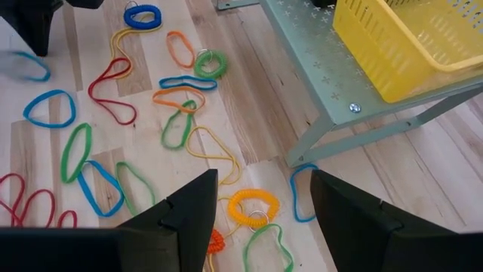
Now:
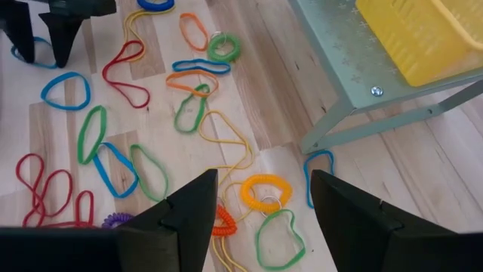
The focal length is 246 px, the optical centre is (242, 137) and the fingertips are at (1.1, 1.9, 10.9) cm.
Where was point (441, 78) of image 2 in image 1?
[413, 95]
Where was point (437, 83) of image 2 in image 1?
[410, 100]
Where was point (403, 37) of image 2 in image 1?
[377, 57]
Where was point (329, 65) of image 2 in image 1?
[309, 82]
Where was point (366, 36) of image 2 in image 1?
[344, 55]
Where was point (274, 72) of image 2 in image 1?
[259, 89]
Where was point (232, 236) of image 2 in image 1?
[220, 253]
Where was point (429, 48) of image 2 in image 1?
[400, 68]
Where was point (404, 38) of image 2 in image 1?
[377, 58]
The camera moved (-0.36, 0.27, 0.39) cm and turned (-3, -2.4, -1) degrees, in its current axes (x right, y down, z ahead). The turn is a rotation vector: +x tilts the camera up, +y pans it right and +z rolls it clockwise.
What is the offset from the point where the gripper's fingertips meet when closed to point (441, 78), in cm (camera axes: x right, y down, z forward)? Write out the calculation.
In image 1: (413, 95)
Lens distortion: small
Without the rotation = (413, 95) rotated by (3, 2.4, 1) degrees = (432, 83)
Disparity in x = 432 − 441 = -9 px, too small to triangulate
Estimated depth ≈ 17.2 cm
Right of the camera ≈ 14.1 cm
Down from the camera ≈ -4.2 cm
From the fingertips = (right, down, depth) − fingertips = (14.1, -4.2, 17.2) − (1.1, 1.9, 10.9) = (13.0, -6.1, 6.3) cm
Between the fingers? no
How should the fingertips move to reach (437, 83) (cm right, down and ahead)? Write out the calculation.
In image 1: (410, 100)
Lens distortion: small
Without the rotation = (410, 100) rotated by (3, 2.4, 1) degrees = (428, 89)
Disparity in x = 428 − 437 = -9 px, too small to triangulate
Estimated depth ≈ 18.0 cm
Right of the camera = (x − centre x) × depth / focal length = (437 − 242) × 18.0 / 246 = 14.3 cm
Down from the camera = (y − centre y) × depth / focal length = (83 − 137) × 18.0 / 246 = -4.0 cm
From the fingertips = (right, down, depth) − fingertips = (14.3, -4.0, 18.0) − (1.1, 1.9, 10.9) = (13.2, -5.9, 7.1) cm
Between the fingers? no
